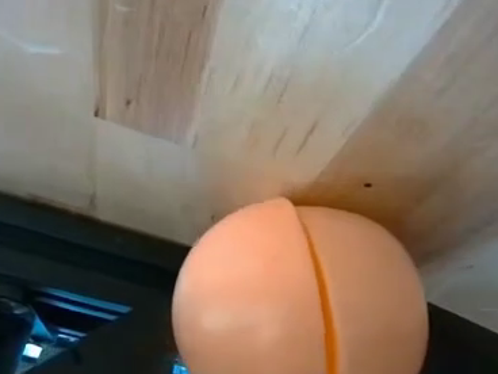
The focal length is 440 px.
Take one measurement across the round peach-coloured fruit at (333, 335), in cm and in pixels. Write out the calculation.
True size ≈ 5.0 cm
Edge pixels: (173, 295), (424, 358)
Apparent size = sqrt((424 - 173)^2 + (358 - 295)^2) = 259 px
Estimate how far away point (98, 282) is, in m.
0.12
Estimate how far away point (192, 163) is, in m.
0.10
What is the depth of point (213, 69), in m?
0.07
